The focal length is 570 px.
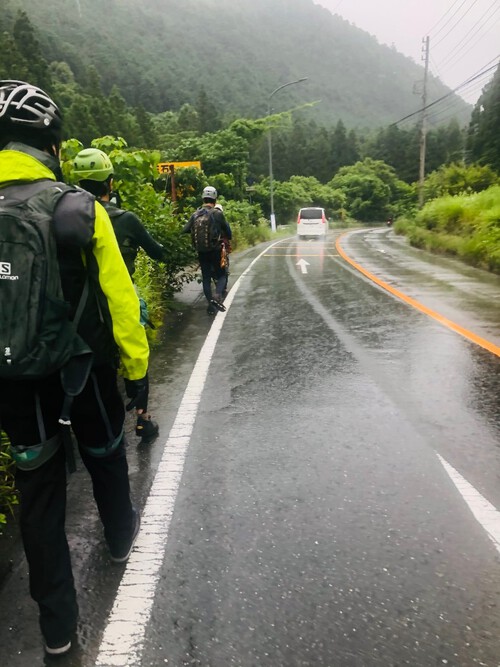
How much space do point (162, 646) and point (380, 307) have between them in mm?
7653

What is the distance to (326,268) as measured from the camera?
15898mm

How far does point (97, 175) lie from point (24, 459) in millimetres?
2034

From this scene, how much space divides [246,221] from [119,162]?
26.0 metres

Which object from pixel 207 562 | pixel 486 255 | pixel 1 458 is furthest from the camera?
pixel 486 255

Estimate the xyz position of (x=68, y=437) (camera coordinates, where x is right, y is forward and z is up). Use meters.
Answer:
(-0.72, 2.25, -0.41)

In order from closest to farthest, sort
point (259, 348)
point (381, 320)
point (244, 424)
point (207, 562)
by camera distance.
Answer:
point (207, 562) < point (244, 424) < point (259, 348) < point (381, 320)

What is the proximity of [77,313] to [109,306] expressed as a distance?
0.13m

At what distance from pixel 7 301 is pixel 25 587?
1.41 m

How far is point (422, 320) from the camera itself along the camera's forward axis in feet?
26.6

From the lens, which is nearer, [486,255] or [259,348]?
[259,348]

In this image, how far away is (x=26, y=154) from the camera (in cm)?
212

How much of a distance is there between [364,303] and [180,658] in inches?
320

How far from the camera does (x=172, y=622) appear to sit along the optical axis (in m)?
2.31

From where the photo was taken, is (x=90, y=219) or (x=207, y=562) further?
(x=207, y=562)

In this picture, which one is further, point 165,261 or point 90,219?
point 165,261

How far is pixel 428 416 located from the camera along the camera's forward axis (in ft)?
14.6

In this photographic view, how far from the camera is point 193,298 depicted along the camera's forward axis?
1086 cm

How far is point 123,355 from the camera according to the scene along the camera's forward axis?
241cm

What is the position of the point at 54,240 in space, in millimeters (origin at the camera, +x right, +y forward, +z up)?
(-701, 2037, 334)

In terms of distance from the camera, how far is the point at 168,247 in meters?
9.01

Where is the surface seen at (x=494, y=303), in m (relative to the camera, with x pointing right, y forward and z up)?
(4.04, 9.38, 0.50)

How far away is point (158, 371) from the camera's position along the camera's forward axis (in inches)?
237
